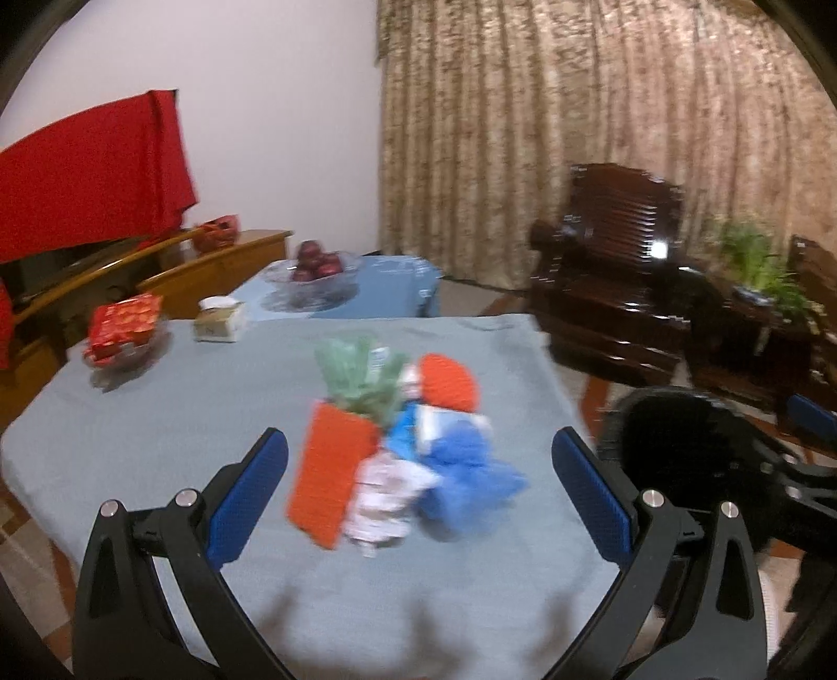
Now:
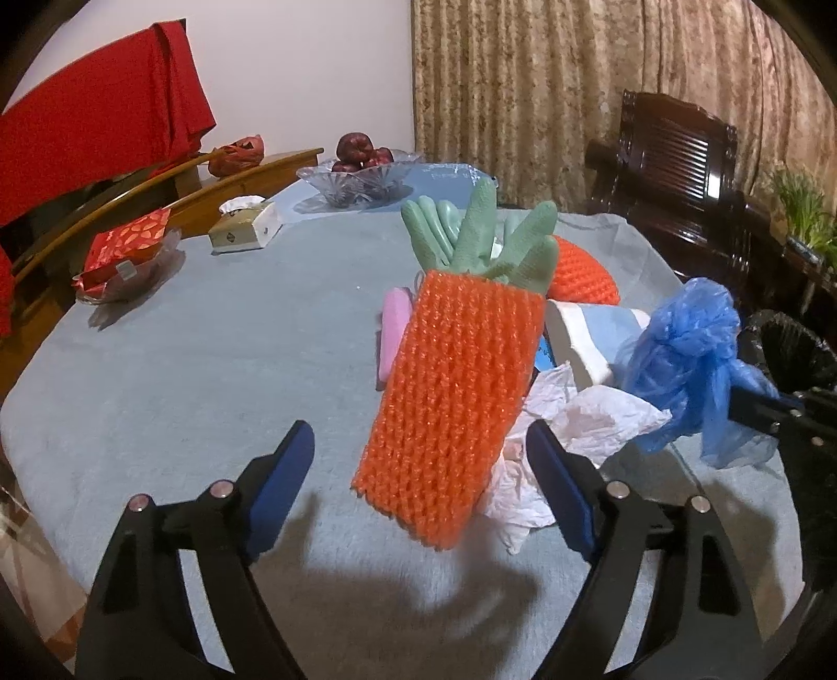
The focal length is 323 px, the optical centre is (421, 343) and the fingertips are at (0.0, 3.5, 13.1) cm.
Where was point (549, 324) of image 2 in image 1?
[413, 423]
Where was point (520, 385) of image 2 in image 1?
[361, 463]
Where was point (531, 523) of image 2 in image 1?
[368, 539]
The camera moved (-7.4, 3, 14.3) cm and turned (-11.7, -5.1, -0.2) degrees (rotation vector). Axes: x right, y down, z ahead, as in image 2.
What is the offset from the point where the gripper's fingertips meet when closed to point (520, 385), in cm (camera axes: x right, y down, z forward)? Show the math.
Same point in image 1: (361, 463)
Lens distortion: too large to triangulate
Depth by eye ≈ 13.7 cm
Right of the camera ≈ 4.4 cm
Down from the camera ≈ 1.9 cm
Offset = (right, down, depth) - fingertips = (4.4, 1.9, 13.7) - (0.0, 3.5, 13.1) = (4.4, -1.6, 0.6) cm
Is that point where the fingertips would close? maybe
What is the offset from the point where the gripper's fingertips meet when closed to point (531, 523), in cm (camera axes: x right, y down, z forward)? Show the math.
Same point in image 1: (368, 539)
Lens distortion: too large to triangulate
Depth by eye ≈ 13.6 cm
Right of the camera ≈ 5.5 cm
Down from the camera ≈ 9.0 cm
Offset = (right, down, depth) - fingertips = (5.5, 9.0, 13.6) - (0.0, 3.5, 13.1) = (5.5, 5.5, 0.5) cm
Is that point where the fingertips would close? no
